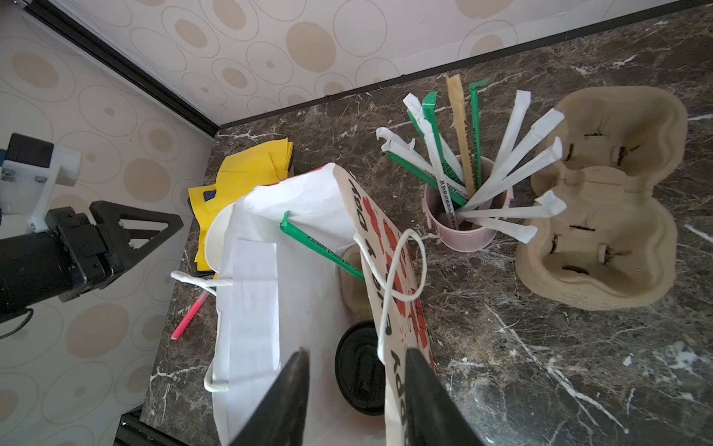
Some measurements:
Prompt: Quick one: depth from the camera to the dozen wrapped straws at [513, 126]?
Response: 10 in

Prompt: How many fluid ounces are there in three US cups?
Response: 24 US fluid ounces

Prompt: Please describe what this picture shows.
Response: A robotic gripper is positioned above a dark marbled surface holding an open paper bag with a dark-lidded item inside, a pink container of wrapped sticks, a brown molded cup carrier and some yellow items, while another black gripper is visible at the left.

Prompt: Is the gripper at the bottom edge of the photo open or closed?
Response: The gripper is open, with a gap between its two fingers.

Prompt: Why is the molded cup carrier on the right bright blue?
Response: The cup carrier is not blue; it is brown.

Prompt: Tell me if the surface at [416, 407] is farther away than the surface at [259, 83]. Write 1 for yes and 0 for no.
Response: 0

